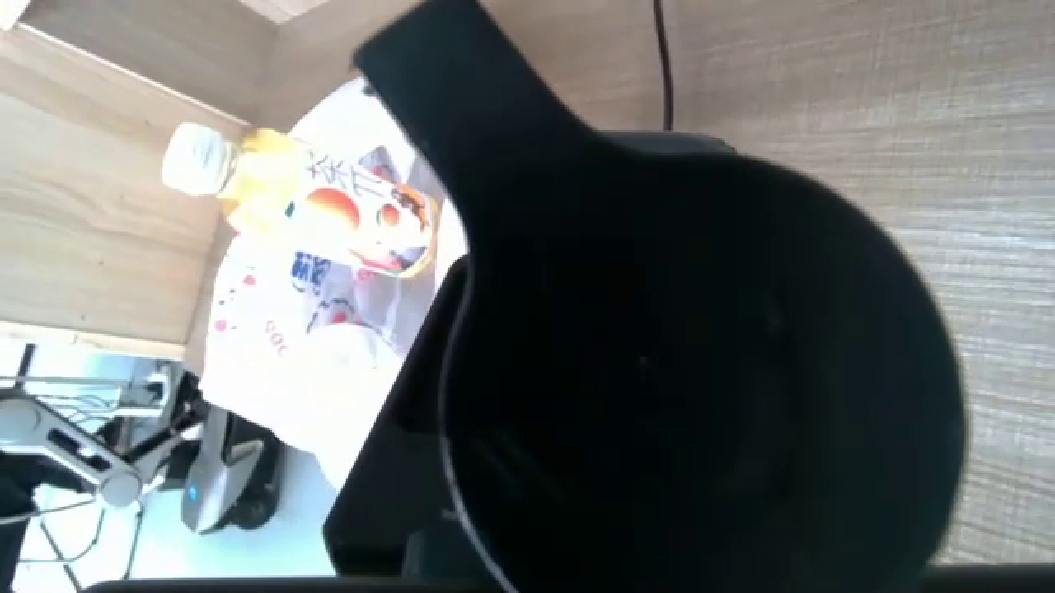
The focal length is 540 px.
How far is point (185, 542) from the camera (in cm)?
201.8
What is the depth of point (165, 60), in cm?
63.6
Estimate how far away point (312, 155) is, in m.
0.349
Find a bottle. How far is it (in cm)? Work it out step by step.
Pixel: (305, 200)
Endpoints: (286, 244), (317, 150)
Size in pixels = √((317 − 286)² + (244 − 150)²) = 99 px
True size ≈ 6.4 cm
Depth = focal length × true size ÷ size in pixels = 540 × 6.4 ÷ 99 = 34.9 cm
